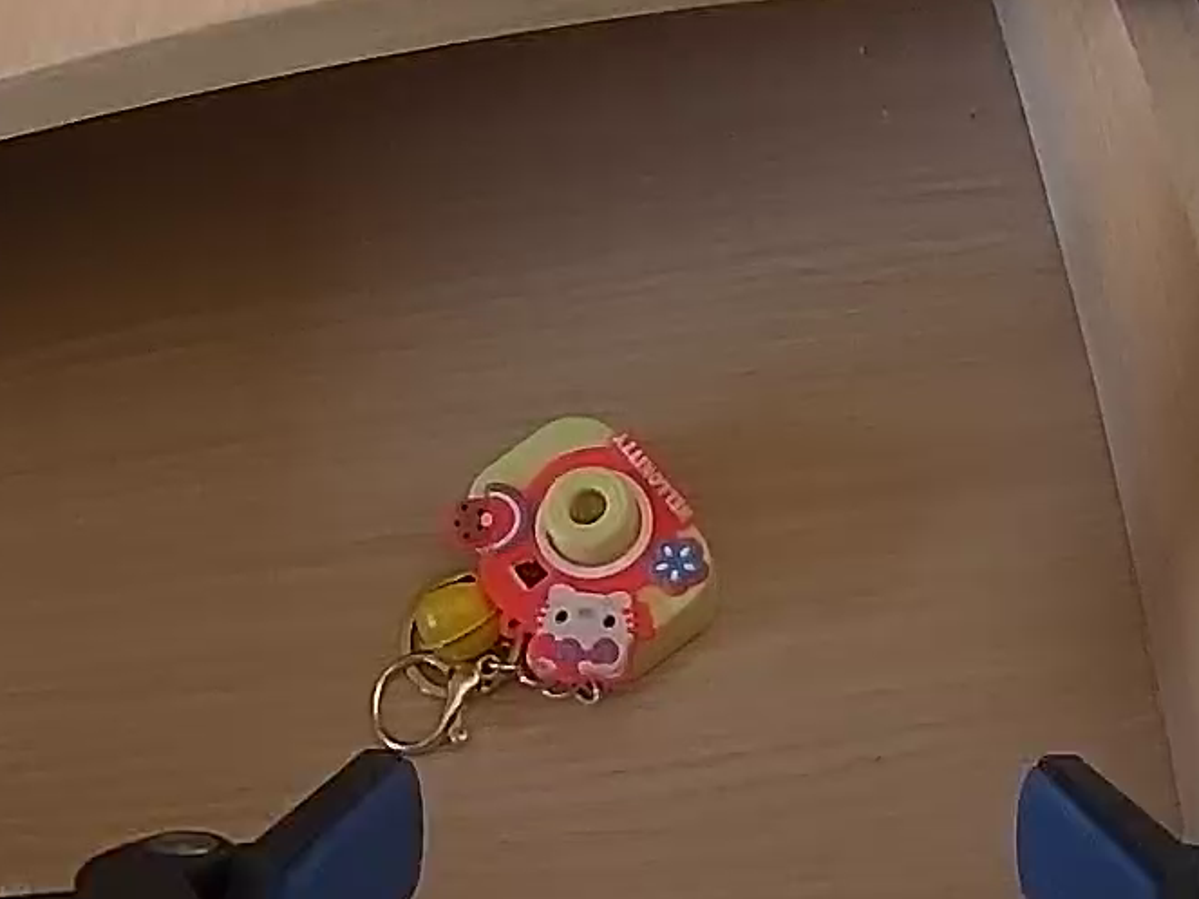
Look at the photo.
Q: Ignore everything else; how wide is the red camera-shaped keychain near 585,588 in cm?
A: roughly 4.9 cm
Q: Estimate how far from the lens the red camera-shaped keychain near 585,588 is. Measure in cm.
A: roughly 27.0 cm
Q: The red camera-shaped keychain near 585,588: how long in cm?
A: roughly 8.2 cm
